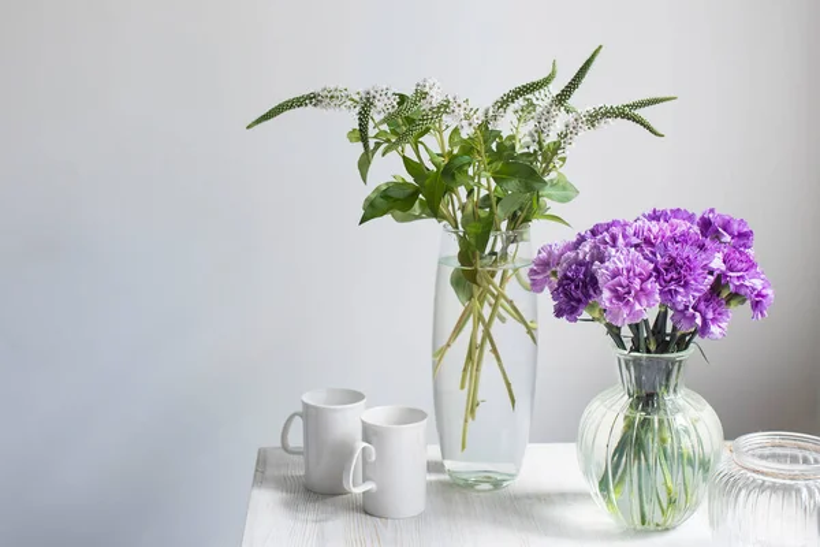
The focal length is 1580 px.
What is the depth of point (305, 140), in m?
2.061
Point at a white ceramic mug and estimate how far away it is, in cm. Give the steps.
Position in the image: (391, 462)
Edge pixels: (388, 517), (394, 406)
Size in the image = √((394 - 388)² + (517 - 406)²) = 111 px
Real size ≈ 11.1 cm
Distance = focal length · real size / size in the image = 1580 · 11.1 / 111 = 158.0 cm
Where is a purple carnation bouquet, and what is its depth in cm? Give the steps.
Position in the image: (652, 352)
Edge pixels: (644, 527), (660, 209)
Size in the image = √((660 - 644)² + (527 - 209)²) = 318 px
Real size ≈ 30.5 cm
Distance = focal length · real size / size in the image = 1580 · 30.5 / 318 = 151.5 cm
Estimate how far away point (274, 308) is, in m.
2.095
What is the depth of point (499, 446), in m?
1.642
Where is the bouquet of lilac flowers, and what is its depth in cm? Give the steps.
Position in the image: (655, 278)
Edge pixels: (529, 278), (764, 275)
Size in the image = √((764 - 529)² + (278 - 275)²) = 235 px
Real size ≈ 22.0 cm
Distance = focal length · real size / size in the image = 1580 · 22.0 / 235 = 147.9 cm
